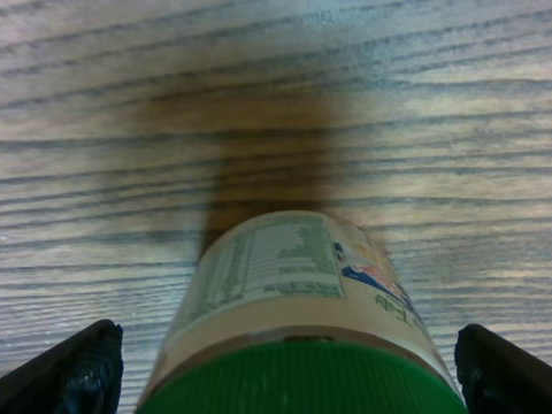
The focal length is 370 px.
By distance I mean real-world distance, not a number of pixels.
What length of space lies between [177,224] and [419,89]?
3.29 inches

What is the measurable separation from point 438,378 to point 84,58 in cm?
11.4

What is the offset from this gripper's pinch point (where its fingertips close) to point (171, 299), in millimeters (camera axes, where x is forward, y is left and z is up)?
(34, 41, 3)

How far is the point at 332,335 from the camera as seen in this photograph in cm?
6.0

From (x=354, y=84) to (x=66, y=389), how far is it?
97 millimetres

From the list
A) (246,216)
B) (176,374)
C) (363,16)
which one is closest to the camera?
(176,374)

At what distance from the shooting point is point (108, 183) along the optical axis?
115mm

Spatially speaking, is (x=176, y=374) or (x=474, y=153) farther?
(x=474, y=153)

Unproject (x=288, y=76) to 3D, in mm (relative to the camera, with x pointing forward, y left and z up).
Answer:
(104, -4, 37)

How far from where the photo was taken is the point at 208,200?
0.117 m

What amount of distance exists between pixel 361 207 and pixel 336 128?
2.6cm

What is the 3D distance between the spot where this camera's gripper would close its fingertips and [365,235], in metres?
0.041

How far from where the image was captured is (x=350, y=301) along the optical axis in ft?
0.227

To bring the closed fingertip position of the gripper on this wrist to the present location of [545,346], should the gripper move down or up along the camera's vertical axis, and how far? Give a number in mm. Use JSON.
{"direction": "down", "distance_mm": 19}

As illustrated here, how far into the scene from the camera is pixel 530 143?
4.29 inches

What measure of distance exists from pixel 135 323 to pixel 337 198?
0.270 ft

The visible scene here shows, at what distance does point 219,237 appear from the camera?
12.1 centimetres

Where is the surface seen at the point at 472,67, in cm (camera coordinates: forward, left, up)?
(10.2, -5.6, 4.0)

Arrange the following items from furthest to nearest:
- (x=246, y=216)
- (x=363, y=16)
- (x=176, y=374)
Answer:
(x=246, y=216), (x=363, y=16), (x=176, y=374)

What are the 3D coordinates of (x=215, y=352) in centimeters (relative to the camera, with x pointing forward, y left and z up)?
(6.1, 1.0, -2.4)

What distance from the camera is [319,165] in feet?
0.368

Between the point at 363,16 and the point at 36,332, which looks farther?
the point at 36,332

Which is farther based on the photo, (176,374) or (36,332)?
(36,332)

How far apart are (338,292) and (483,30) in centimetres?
8.4

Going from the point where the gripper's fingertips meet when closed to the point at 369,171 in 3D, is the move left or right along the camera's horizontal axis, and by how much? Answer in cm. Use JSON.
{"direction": "right", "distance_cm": 2.3}

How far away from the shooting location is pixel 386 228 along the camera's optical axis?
0.119 metres

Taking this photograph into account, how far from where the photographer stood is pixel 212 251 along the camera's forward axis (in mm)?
108
